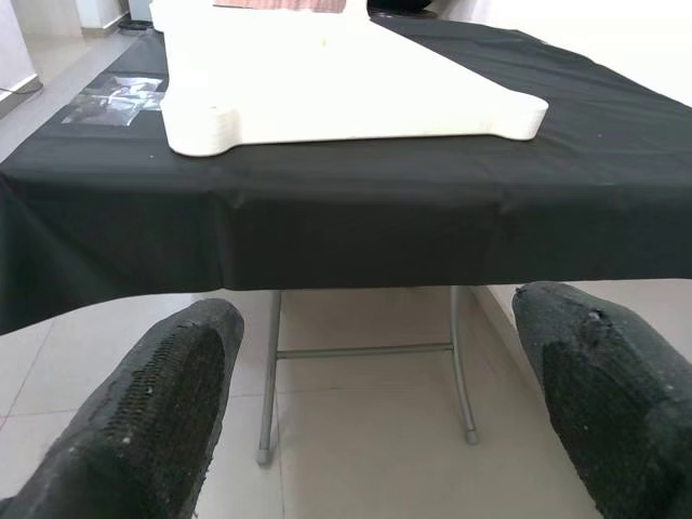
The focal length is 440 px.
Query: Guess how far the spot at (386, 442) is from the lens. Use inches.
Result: ~36.6 in.
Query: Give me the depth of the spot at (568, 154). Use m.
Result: ~0.421 m.
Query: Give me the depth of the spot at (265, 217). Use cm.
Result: ~31.3 cm.
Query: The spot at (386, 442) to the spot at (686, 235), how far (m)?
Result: ~0.707 m.
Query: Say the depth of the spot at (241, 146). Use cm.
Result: ~34.2 cm.
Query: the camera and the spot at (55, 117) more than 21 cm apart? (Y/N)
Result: Y.
